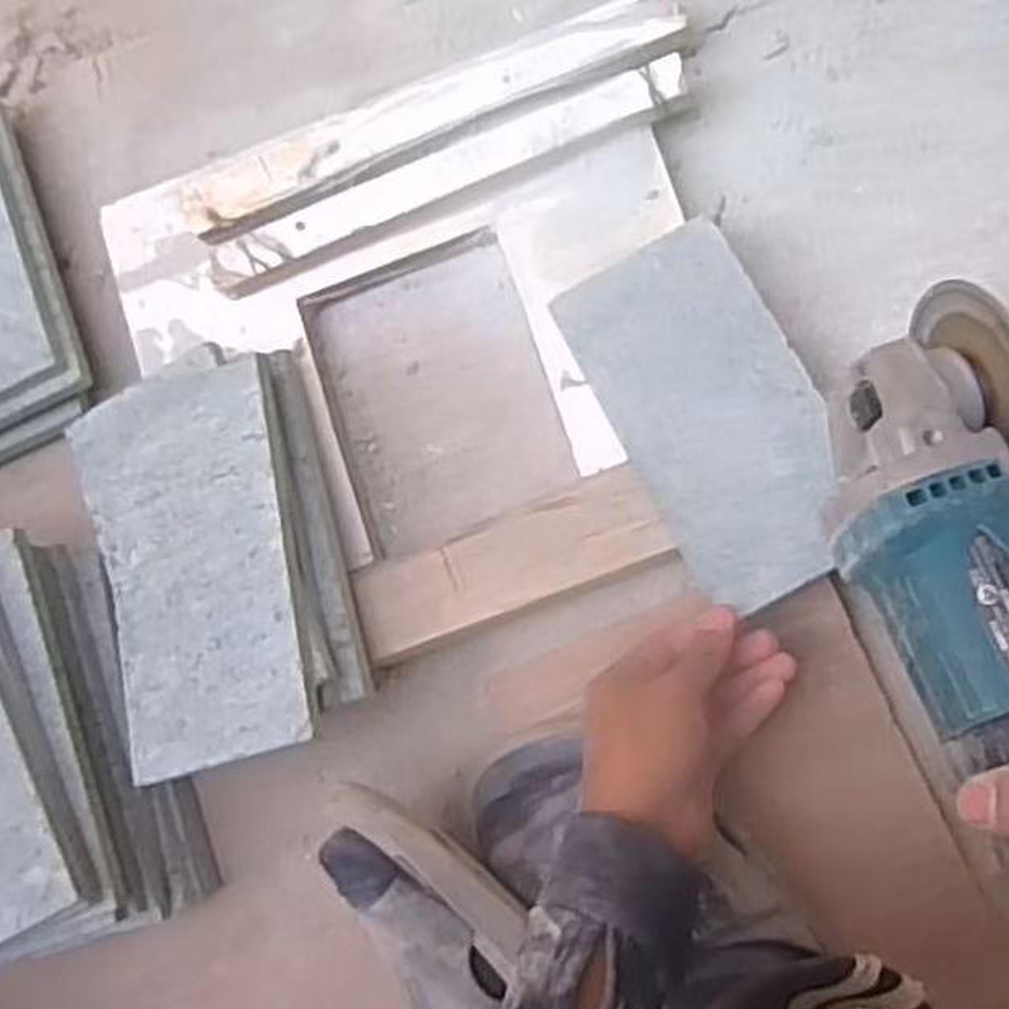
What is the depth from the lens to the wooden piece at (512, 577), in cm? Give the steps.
Edge pixels: (361, 623), (655, 506)
Actual size across the line of sight ≈ 16.7 cm
Size in the image = sqrt((655 - 361)^2 + (623 - 506)^2) = 316 px
Focal length ≈ 1090 px
Distance = focal length * actual size / size in the image = 1090 * 16.7 / 316 = 57.6 cm
